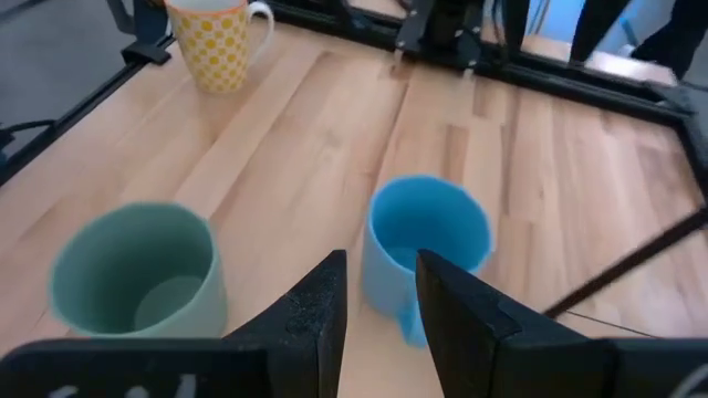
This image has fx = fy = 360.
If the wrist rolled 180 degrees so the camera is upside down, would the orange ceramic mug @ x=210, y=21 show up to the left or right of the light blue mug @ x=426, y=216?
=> right
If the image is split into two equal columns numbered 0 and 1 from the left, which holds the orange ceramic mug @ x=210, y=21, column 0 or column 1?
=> column 0
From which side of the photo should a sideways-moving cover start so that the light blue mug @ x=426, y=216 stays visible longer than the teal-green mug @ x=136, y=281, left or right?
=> left
